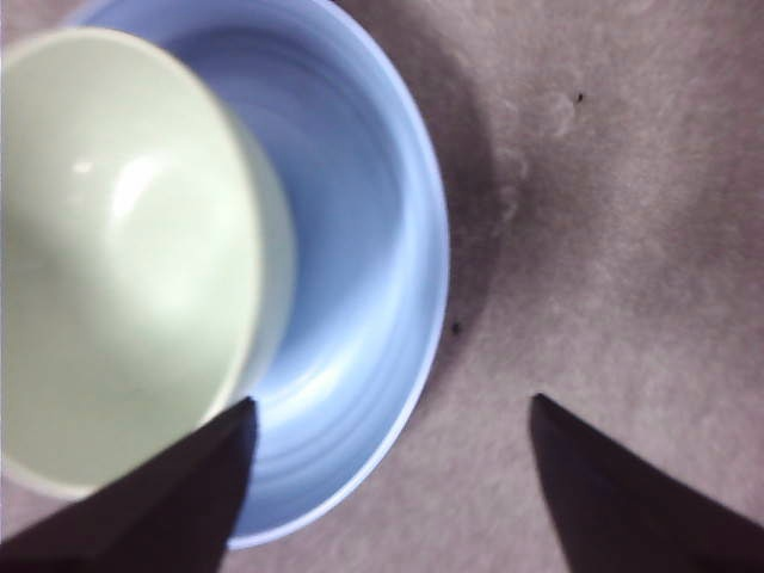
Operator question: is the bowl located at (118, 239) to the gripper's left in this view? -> Yes.
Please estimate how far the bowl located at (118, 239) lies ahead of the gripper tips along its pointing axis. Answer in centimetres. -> 11.2
